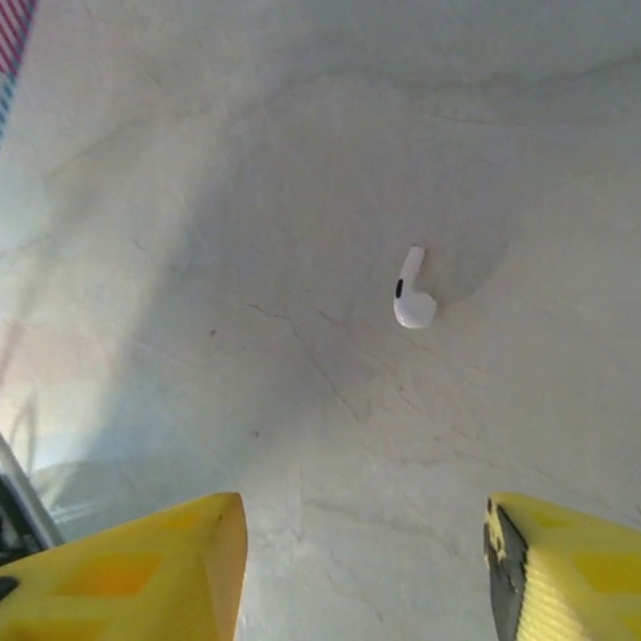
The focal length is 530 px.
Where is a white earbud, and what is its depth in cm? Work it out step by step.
Location: (413, 306)
Edge pixels: (415, 246), (415, 327)
Span in the image = 327 - 246 = 81 px
Actual span ≈ 3.4 cm
Depth = focal length × actual span / span in the image = 530 × 3.4 / 81 = 22.2 cm
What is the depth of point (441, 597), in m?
0.20
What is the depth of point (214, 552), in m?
0.08
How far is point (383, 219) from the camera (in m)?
0.23
